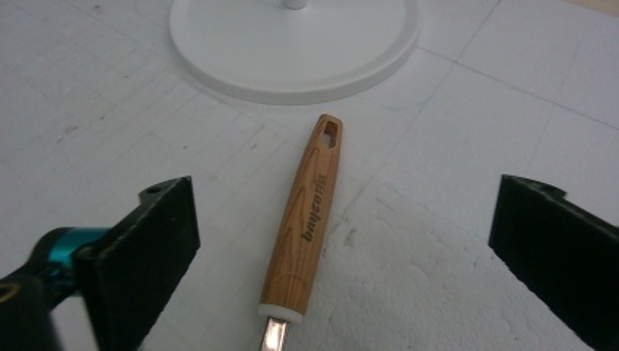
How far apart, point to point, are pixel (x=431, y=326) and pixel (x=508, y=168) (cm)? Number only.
10.7

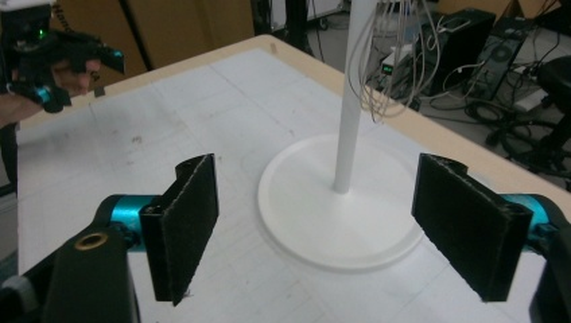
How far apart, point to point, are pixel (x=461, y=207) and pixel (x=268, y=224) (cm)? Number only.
26.4

